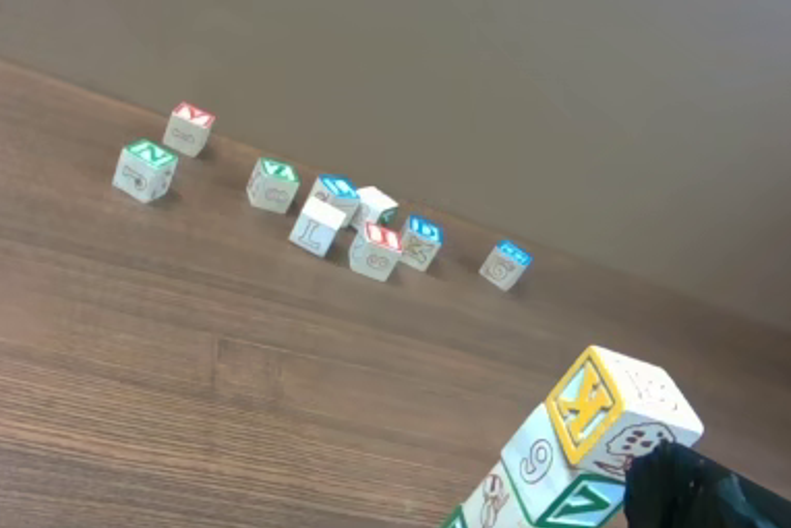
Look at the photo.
For alignment with the plain pale cube near column 145, row 164, what lateral step should the arm take?
119mm to the left
How far ahead along the tool axis is the plain pale cube near column 145, row 164 from the TCP?
363mm
